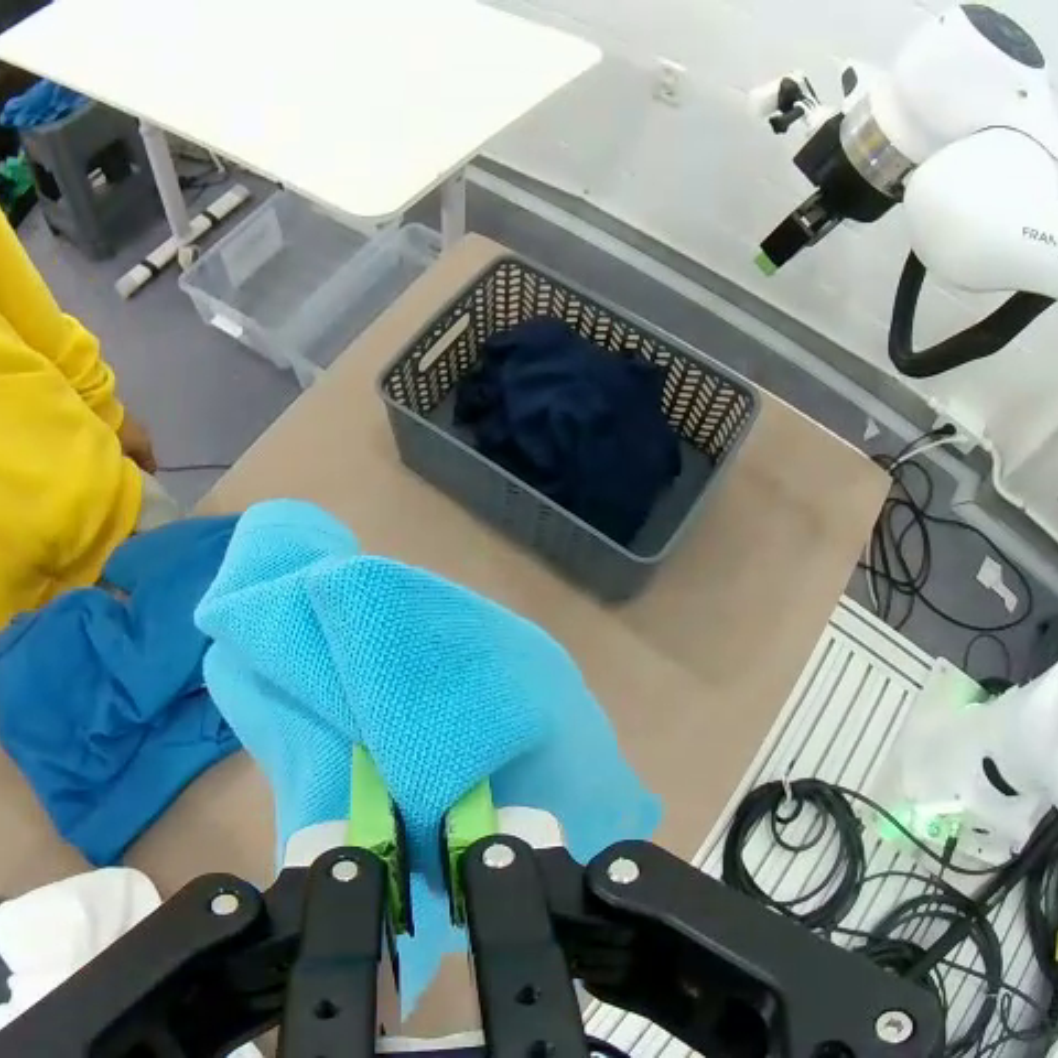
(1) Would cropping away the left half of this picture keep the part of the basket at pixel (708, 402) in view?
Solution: yes
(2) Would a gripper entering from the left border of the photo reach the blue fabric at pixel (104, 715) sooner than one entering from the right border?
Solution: yes
